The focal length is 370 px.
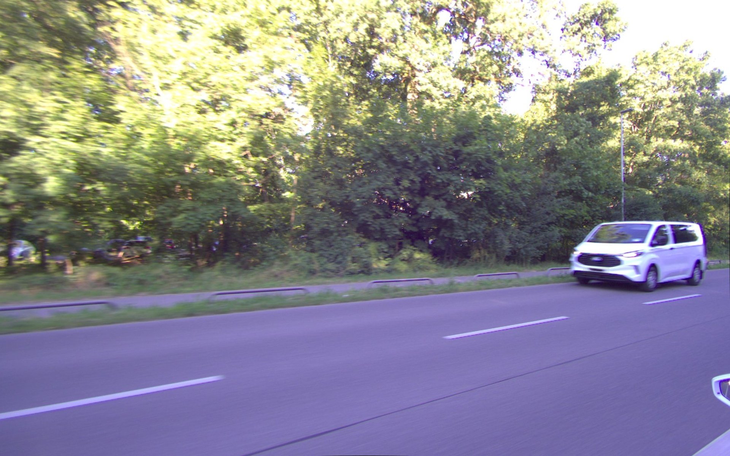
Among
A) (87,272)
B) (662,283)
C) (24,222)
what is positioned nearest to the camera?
(24,222)

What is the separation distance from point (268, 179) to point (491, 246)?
14807 millimetres

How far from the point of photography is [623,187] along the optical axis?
2133 cm

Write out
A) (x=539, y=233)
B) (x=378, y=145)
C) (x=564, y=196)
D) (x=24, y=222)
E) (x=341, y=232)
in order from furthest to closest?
(x=564, y=196) > (x=539, y=233) > (x=341, y=232) > (x=378, y=145) > (x=24, y=222)

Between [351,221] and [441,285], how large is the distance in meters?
6.65

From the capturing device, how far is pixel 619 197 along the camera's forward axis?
21.6m

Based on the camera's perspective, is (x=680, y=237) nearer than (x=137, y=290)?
No

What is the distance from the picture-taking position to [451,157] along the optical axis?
51.2 feet

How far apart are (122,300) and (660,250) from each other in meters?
13.8

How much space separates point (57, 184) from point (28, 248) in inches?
655

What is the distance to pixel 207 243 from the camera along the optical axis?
18.3m

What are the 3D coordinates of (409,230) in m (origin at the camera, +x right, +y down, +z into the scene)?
(2.13, -0.04, 19.28)

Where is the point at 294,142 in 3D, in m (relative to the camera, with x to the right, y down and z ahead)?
(-2.23, -2.59, 11.37)

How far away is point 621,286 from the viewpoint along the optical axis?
1032 centimetres

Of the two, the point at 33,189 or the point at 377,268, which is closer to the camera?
the point at 33,189

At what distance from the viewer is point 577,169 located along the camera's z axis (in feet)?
66.5

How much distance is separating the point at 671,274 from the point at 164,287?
14476mm

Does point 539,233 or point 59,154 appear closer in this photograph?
point 59,154

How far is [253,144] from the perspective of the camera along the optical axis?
1496 centimetres

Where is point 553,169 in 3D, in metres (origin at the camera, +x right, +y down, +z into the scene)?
(9.08, -2.87, 18.33)

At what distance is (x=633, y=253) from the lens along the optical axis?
10.6 m

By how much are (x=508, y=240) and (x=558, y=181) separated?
351 centimetres

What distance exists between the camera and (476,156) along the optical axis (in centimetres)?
1412
